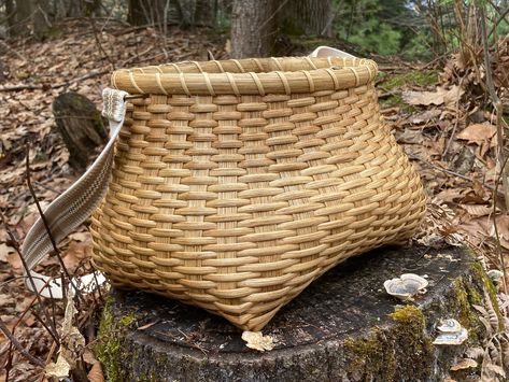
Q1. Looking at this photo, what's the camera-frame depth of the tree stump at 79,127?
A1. about 74.0 inches

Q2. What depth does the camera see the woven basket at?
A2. about 32.7 inches

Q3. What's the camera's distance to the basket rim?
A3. about 32.5 inches

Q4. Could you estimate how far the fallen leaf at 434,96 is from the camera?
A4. about 66.6 inches

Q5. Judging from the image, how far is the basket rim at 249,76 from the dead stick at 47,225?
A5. about 10.0 inches

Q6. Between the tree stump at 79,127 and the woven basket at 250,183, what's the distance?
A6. about 44.1 inches

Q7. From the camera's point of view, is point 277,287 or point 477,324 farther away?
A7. point 477,324

